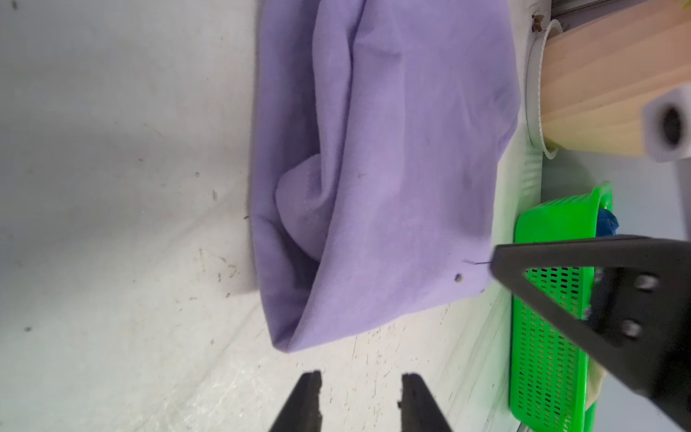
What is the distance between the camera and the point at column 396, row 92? approx. 14 cm
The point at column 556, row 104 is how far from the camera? approx. 41 cm
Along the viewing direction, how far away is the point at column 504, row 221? approx. 40 cm
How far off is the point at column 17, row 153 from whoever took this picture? approx. 10 cm
